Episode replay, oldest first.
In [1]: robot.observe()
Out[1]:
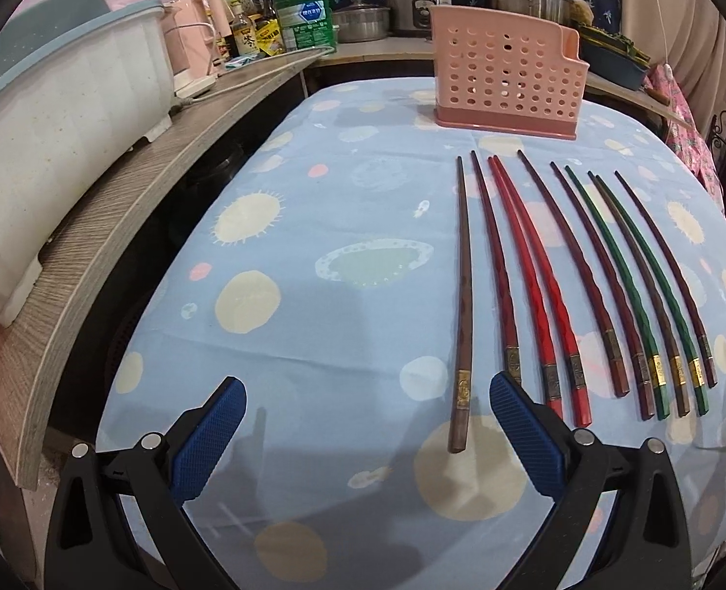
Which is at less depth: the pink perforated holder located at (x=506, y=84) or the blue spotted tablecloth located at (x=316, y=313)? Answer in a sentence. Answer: Of the blue spotted tablecloth located at (x=316, y=313) and the pink perforated holder located at (x=506, y=84), the one nearer the lens is the blue spotted tablecloth.
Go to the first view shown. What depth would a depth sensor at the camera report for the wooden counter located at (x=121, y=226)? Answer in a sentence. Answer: The wooden counter located at (x=121, y=226) sits 6.3in from the camera.
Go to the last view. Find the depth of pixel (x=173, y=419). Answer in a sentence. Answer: The z-distance from the camera to pixel (x=173, y=419) is 5.6in.
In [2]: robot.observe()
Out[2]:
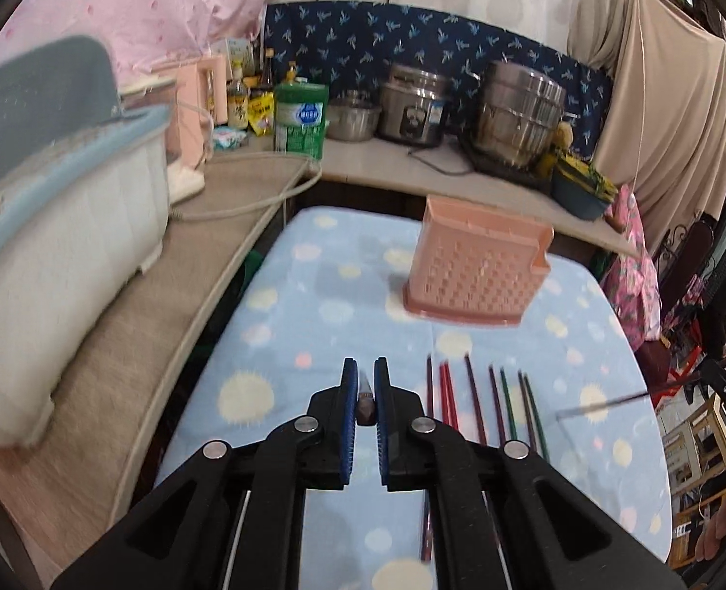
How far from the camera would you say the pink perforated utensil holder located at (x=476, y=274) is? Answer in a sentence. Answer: In this image, the depth of the pink perforated utensil holder located at (x=476, y=274) is roughly 13.7in.
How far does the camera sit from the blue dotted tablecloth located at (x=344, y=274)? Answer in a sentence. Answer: The blue dotted tablecloth located at (x=344, y=274) is at a depth of 17.5in.
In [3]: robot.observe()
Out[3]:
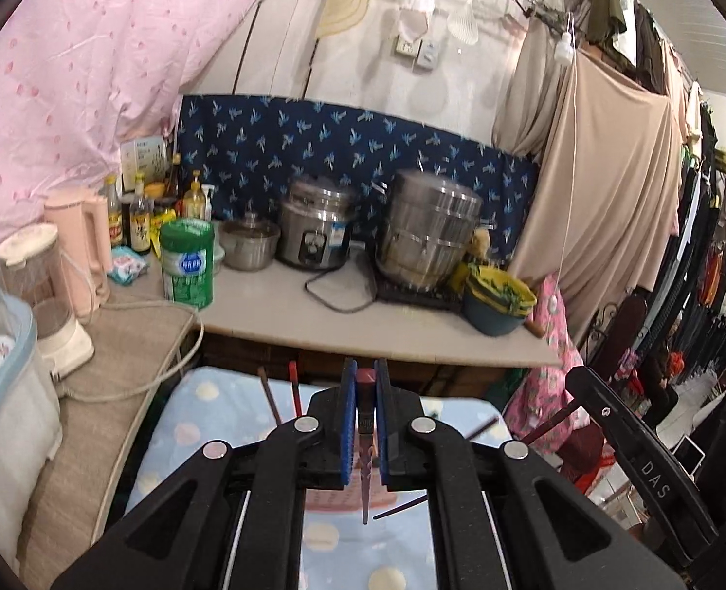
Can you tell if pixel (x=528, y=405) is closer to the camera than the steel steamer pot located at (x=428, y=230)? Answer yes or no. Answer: no
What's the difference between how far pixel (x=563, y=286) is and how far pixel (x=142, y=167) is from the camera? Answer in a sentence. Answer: Depth-wise, pixel (x=563, y=286) exceeds pixel (x=142, y=167) by 17.9in.
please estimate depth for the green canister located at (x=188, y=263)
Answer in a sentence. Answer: The camera depth at the green canister located at (x=188, y=263) is 21.3in.
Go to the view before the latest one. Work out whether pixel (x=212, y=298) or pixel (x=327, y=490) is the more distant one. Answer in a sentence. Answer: Checking pixel (x=212, y=298) against pixel (x=327, y=490), the farther from the camera turns out to be pixel (x=212, y=298).
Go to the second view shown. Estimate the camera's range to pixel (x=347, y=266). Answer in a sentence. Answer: The distance from the camera to pixel (x=347, y=266) is 18.0in.
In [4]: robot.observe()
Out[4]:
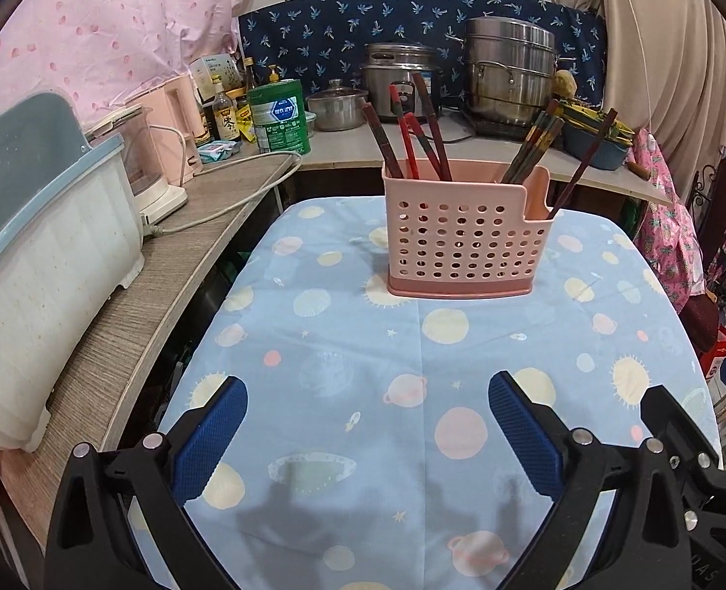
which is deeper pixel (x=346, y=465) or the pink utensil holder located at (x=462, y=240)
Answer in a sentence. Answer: Checking pixel (x=346, y=465) against the pink utensil holder located at (x=462, y=240), the farther from the camera turns out to be the pink utensil holder located at (x=462, y=240).
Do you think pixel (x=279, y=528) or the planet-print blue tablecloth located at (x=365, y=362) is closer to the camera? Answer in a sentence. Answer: Comparing how far pixel (x=279, y=528) and the planet-print blue tablecloth located at (x=365, y=362) are from the camera, the nearer is pixel (x=279, y=528).
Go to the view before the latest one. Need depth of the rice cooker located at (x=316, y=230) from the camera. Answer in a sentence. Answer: The estimated depth of the rice cooker located at (x=316, y=230) from the camera is 32.9in.
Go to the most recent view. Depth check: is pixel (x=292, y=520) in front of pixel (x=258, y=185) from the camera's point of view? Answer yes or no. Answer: yes
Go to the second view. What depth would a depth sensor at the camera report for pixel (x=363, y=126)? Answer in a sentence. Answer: Pixel (x=363, y=126) sits 31.3in from the camera.
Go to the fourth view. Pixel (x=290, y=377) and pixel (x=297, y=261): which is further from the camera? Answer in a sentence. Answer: Comparing how far pixel (x=290, y=377) and pixel (x=297, y=261) are from the camera, the farther is pixel (x=297, y=261).
